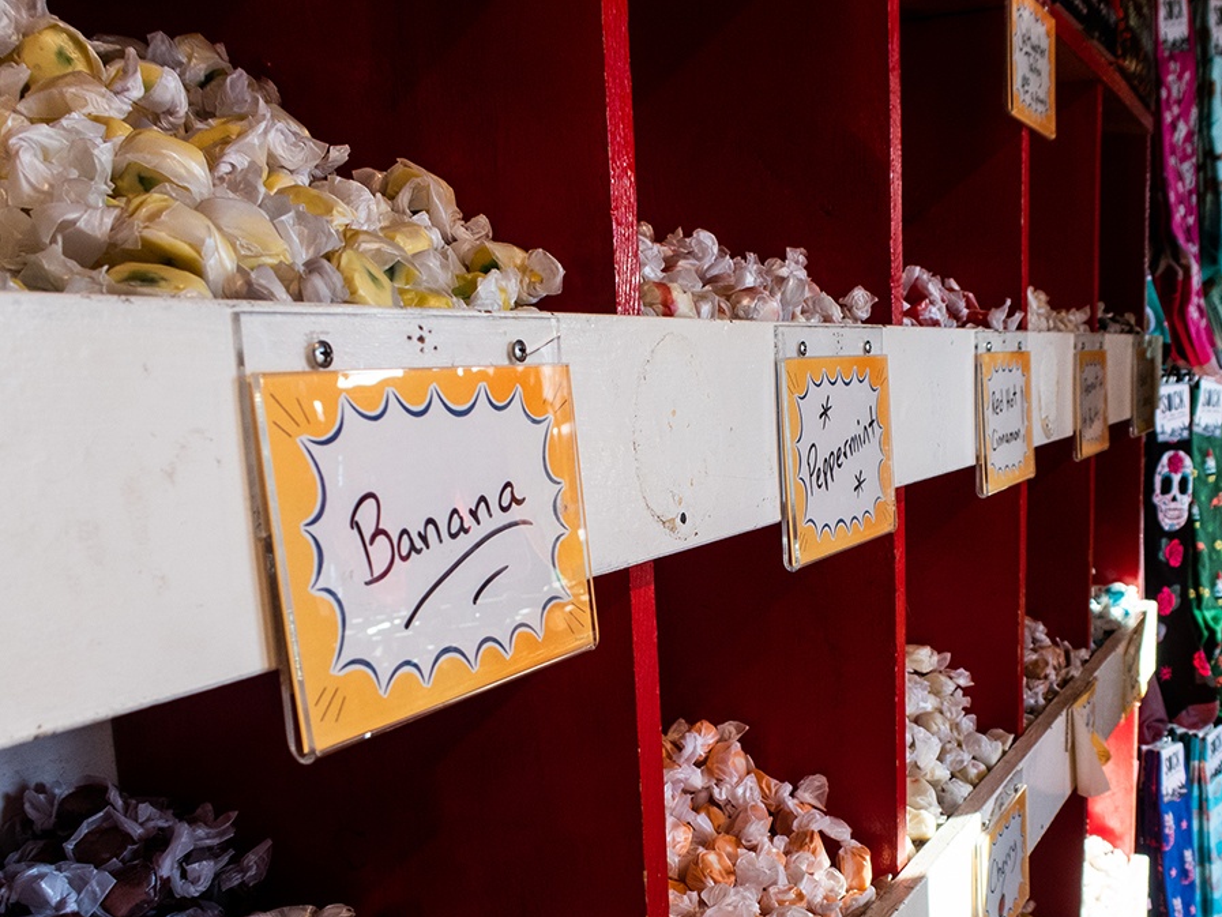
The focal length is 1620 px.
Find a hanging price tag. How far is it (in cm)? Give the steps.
Location: (420, 536)
Edge pixels: (367, 736), (461, 372)
Size in pixels = √((461 − 367)² + (736 − 372)²) = 376 px
True size ≈ 11.5 cm
Depth = focal length × true size / size in pixels = 1620 × 11.5 / 376 = 49.5 cm
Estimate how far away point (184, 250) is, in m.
0.465
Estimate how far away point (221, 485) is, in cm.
44.4
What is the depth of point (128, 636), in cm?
42.4
